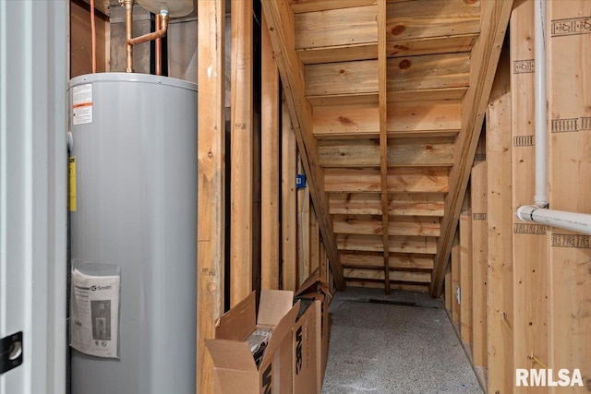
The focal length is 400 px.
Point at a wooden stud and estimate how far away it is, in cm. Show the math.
Pixel: (270, 165)
Edge pixels: (264, 17), (271, 289)
Apparent size = sqrt((271 - 264)^2 + (289 - 17)^2) = 272 px
Physical size: about 139.5 cm
Distance from the camera = focal length * physical size / apparent size = 400 * 139.5 / 272 = 205.1 cm
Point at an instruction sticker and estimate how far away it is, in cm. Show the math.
Pixel: (95, 314)
Edge pixels: (91, 275), (98, 356)
Apparent size = sqrt((98 - 91)^2 + (356 - 275)^2) = 81 px
Physical size: about 29.0 cm
Distance from the camera = focal length * physical size / apparent size = 400 * 29.0 / 81 = 143.2 cm
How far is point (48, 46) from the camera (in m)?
0.831
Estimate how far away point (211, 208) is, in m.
1.451
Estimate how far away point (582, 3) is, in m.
1.386
